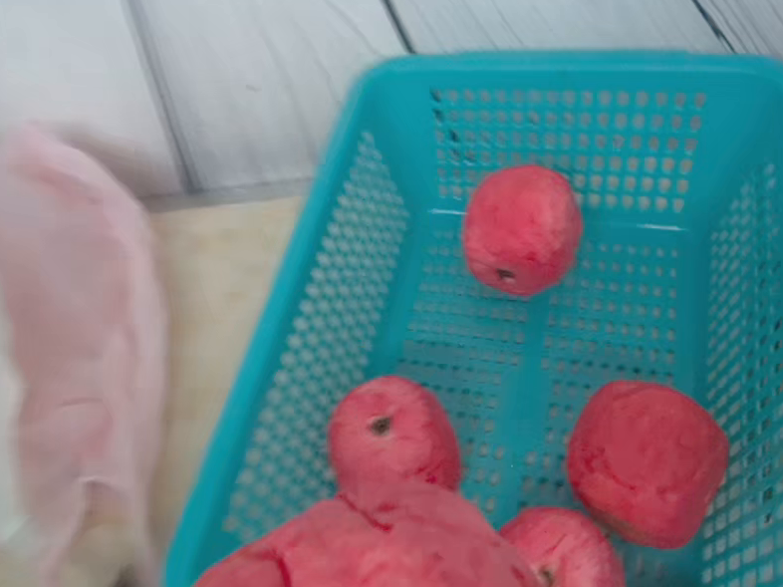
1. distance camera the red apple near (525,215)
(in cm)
Estimated at 37.5 centimeters.
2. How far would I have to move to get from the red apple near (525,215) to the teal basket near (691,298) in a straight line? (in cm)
Straight line: 12.0 centimeters.
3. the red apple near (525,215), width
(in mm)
Somewhere near 66 millimeters.
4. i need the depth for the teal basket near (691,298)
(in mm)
Roughly 405 millimeters from the viewpoint.
